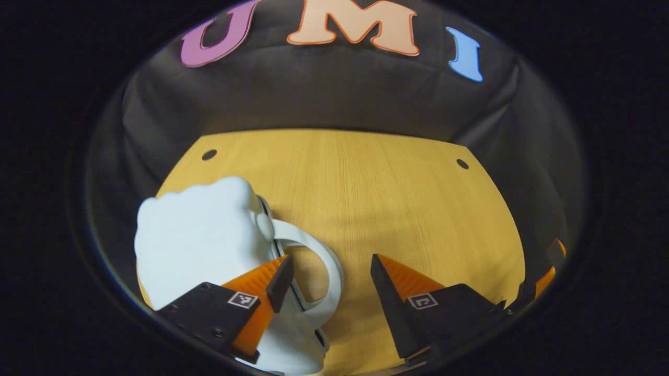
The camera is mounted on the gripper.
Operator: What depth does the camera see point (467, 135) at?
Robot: It's about 18.6 inches away.
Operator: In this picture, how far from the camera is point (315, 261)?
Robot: About 9.0 inches from the camera.
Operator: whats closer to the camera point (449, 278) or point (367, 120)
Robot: Point (449, 278), it seems.
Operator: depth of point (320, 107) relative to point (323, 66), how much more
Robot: 4.4 inches, approximately.
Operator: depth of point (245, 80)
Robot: Around 12.3 inches.
